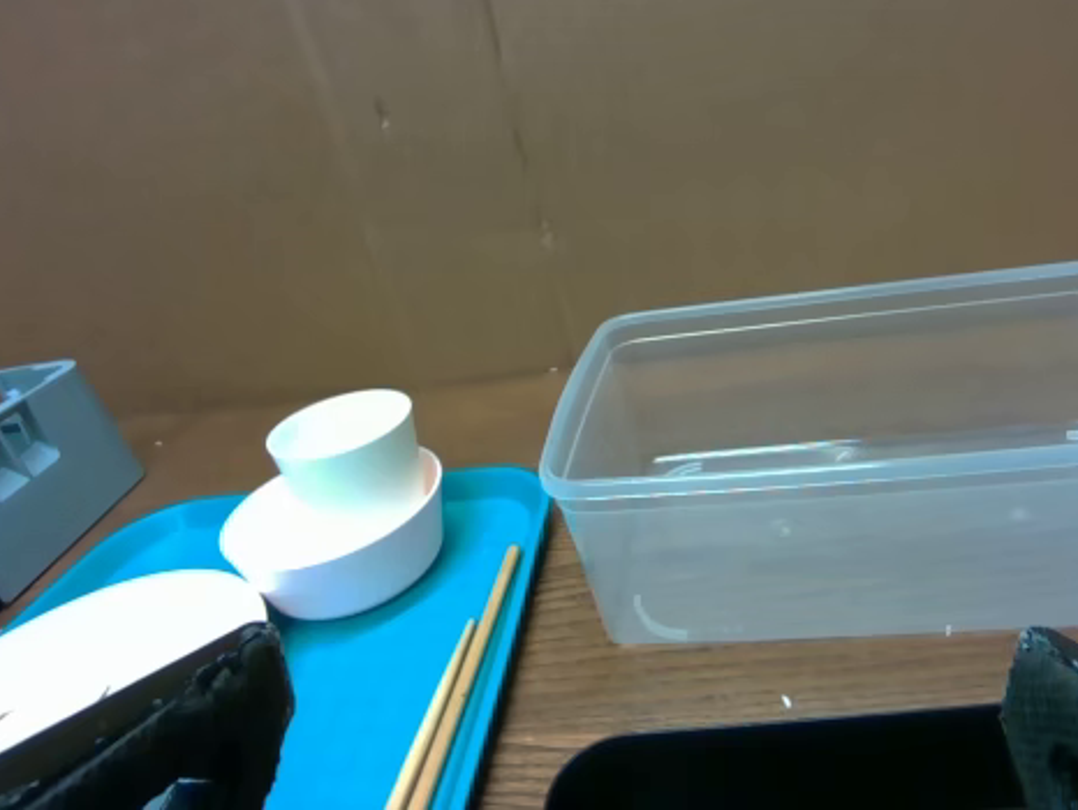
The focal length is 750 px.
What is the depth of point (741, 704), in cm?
30.6
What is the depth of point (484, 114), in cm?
55.5
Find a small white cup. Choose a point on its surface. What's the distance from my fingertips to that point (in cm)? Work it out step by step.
Where the fingertips would meet: at (641, 666), depth ~ 9.5 cm
Small white cup: at (350, 487), depth ~ 38.1 cm
Forward = object depth - fingertip depth = 38.1 - 9.5 = 28.6 cm
Right of the fingertips ~ -14.9 cm
Down from the fingertips ~ 1.4 cm
Total distance = sqrt(forward**2 + right**2 + down**2) = sqrt(28.6**2 + (-14.9)**2 + 1.4**2) = 32.3 cm
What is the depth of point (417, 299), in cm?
63.0
